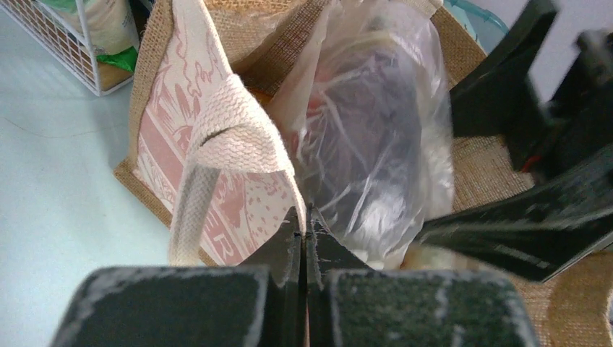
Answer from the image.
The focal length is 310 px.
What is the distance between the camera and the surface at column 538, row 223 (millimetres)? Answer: about 146 mm
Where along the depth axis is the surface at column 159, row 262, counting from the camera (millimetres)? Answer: about 304 mm
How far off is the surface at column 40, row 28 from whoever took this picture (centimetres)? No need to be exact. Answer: about 29 cm
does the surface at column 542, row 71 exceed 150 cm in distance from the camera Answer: no
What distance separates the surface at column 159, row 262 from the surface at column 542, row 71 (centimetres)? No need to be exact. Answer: about 85 cm
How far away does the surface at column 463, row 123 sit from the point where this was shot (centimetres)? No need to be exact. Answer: about 24 cm
